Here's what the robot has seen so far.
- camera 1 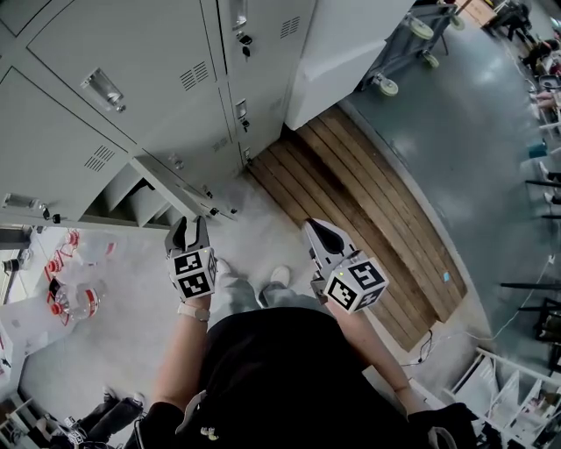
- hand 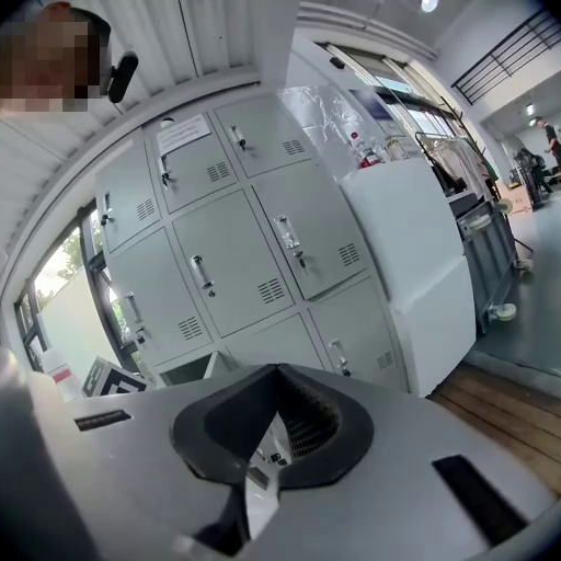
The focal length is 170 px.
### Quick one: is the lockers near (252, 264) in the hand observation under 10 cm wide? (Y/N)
N

